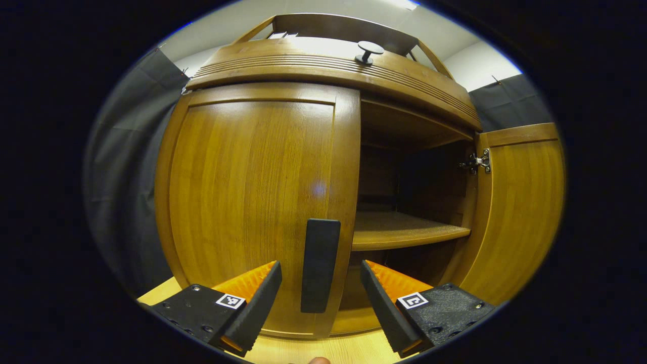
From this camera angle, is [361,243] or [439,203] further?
[439,203]

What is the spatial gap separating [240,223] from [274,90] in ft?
0.611

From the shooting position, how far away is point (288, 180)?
17.1 centimetres

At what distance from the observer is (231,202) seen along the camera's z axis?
161 mm

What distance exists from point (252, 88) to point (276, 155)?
0.371 feet

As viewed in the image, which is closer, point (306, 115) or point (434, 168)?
point (306, 115)

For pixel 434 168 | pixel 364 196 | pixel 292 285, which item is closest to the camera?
pixel 292 285

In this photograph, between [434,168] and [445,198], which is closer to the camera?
[445,198]

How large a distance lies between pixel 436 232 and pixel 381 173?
0.323 meters

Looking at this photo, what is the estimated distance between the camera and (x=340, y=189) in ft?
0.585

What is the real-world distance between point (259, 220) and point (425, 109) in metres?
0.296

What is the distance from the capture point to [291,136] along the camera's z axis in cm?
17.1

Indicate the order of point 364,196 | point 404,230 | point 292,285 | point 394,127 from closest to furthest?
1. point 292,285
2. point 404,230
3. point 394,127
4. point 364,196

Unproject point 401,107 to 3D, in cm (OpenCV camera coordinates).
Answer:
(11.7, -12.9, 19.3)

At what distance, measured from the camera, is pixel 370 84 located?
0.170 m

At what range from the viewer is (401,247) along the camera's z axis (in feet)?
0.604

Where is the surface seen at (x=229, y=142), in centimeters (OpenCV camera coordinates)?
(-10.8, -5.5, 16.0)

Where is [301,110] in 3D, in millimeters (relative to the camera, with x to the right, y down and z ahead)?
(-25, -99, 171)

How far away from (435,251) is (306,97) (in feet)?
1.436

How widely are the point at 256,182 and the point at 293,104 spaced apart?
11.3cm

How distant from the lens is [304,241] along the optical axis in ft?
0.567

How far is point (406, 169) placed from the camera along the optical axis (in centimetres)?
46.0

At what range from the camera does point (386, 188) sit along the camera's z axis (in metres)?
0.509
